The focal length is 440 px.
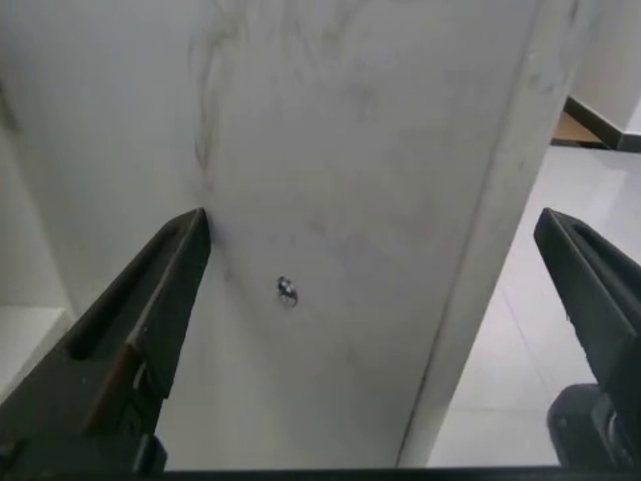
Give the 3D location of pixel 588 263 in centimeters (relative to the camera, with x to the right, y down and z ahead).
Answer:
(6.1, 0.5, 9.5)

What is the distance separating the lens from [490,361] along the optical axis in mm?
897

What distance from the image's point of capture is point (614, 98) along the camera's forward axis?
6.028ft

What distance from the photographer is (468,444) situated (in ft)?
2.43

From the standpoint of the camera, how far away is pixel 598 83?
194.4cm

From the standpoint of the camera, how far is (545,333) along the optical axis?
3.216 ft

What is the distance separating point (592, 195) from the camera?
57.63 inches

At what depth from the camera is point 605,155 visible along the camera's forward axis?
5.822ft

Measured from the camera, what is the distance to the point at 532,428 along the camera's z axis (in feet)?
2.54

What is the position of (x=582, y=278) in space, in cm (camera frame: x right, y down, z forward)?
(5.9, 0.9, 9.5)

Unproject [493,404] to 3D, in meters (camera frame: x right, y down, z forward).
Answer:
(0.331, 0.313, 0.811)

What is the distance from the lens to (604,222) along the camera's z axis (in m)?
1.32
